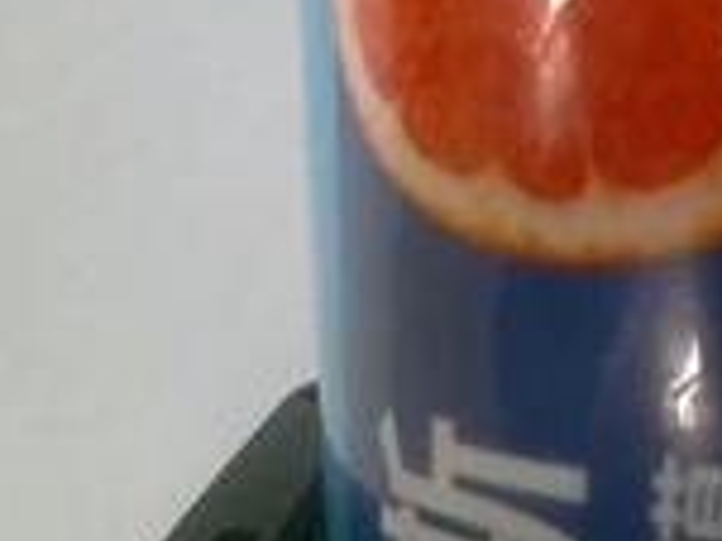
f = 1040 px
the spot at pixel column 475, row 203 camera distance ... 6 cm.
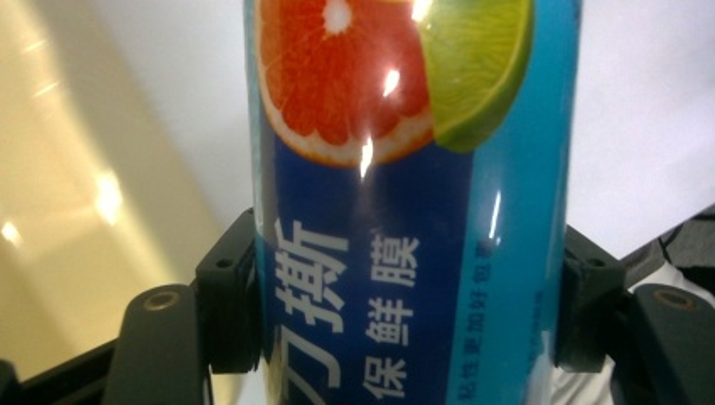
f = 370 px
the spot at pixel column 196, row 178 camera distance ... 29 cm.
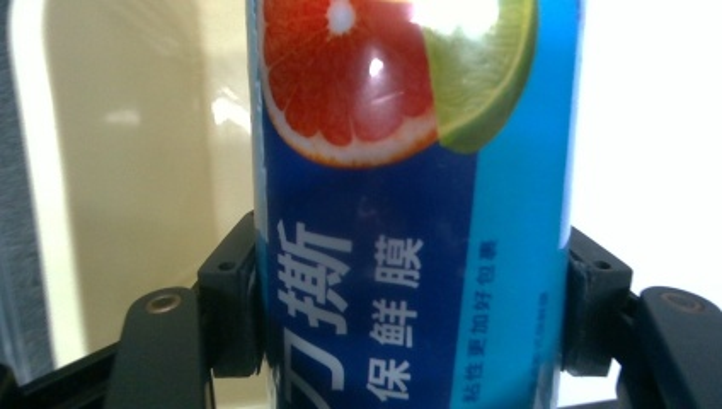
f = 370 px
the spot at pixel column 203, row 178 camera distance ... 26 cm.
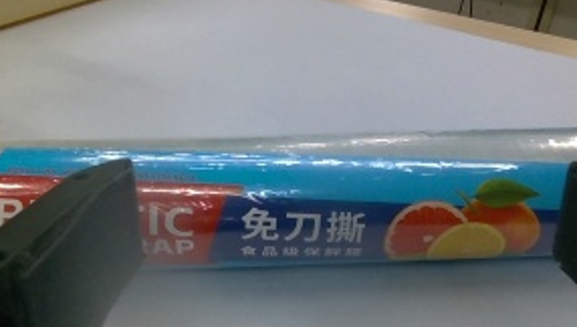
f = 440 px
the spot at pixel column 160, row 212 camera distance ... 18 cm.
